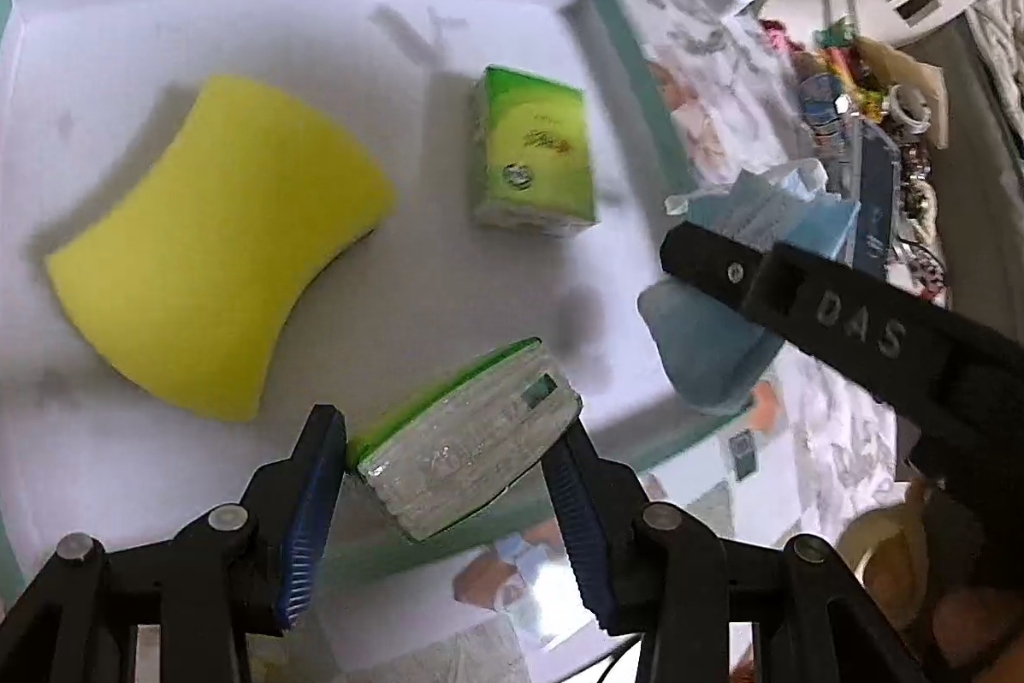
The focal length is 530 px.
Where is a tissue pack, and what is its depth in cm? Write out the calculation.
Position in the image: (471, 450)
Opposite edges: (435, 392), (509, 489)
Span in pixels = √((509 − 435)² + (489 − 392)²) = 122 px
True span ≈ 2.5 cm
Distance = focal length × true span ÷ span in pixels = 530 × 2.5 ÷ 122 = 10.9 cm
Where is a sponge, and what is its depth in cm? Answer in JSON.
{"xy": [219, 245], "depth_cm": 13.7}
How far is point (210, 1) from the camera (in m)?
0.18
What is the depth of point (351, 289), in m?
0.18
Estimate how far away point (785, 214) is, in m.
0.14
